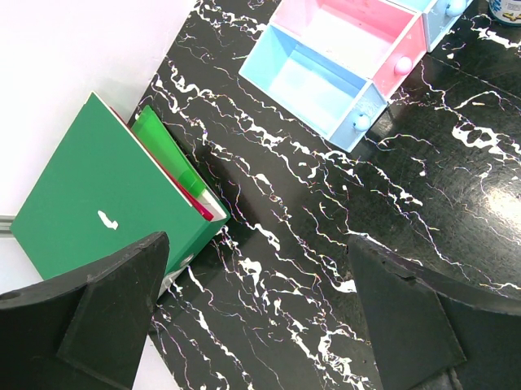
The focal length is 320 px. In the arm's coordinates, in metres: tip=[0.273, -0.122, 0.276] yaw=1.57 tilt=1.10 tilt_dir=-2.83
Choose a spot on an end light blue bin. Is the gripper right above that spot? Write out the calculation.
End light blue bin: at (334, 101)
Spot straight below the gripper: (374, 243)
Error right in the image ≈ -0.042 m
Error up in the image ≈ 0.186 m
Image right, in the arm's axes = (cos(yaw), sin(yaw)) = (cos(1.57), sin(1.57)) = (0.001, 1.000)
Image up, in the arm's axes = (-sin(yaw), cos(yaw)) = (-1.000, 0.001)
Move = error right × image right + error up × image up = -0.042 × (0.001, 1.000) + 0.186 × (-1.000, 0.001) = (-0.186, -0.042) m
New position = tip + move = (0.273, -0.122) + (-0.186, -0.042) = (0.087, -0.164) m
Distance to move = √((-0.186)² + (-0.042)²) = 0.191 m
Lined up (within 0.02 m)? 0.191 ≥ 0.02, so no
